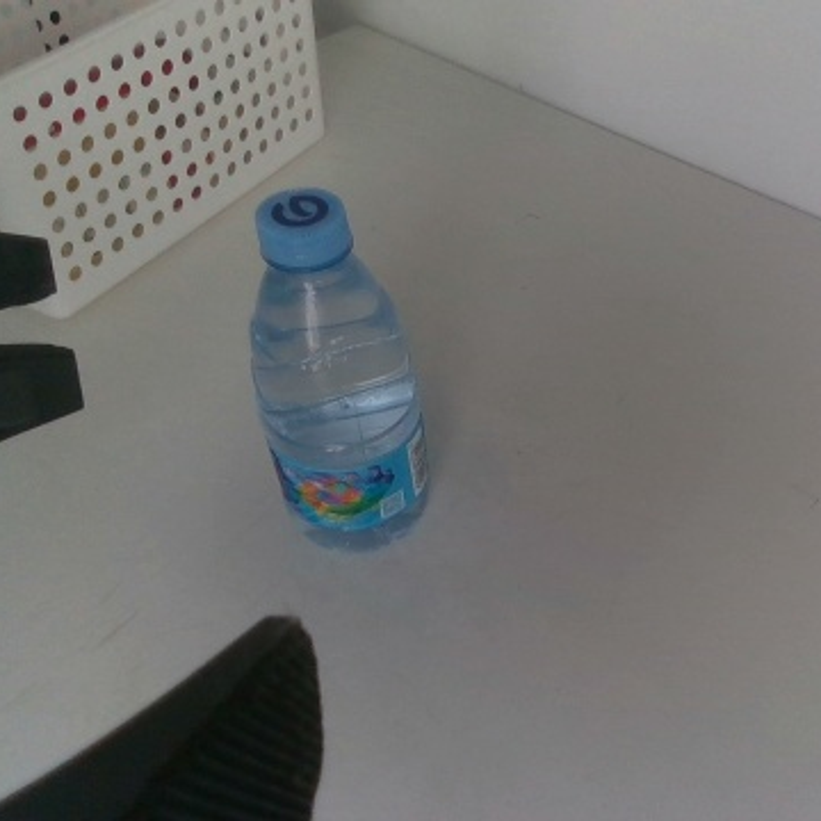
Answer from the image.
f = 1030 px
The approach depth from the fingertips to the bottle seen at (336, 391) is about 26.7cm.
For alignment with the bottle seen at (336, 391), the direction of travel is left.
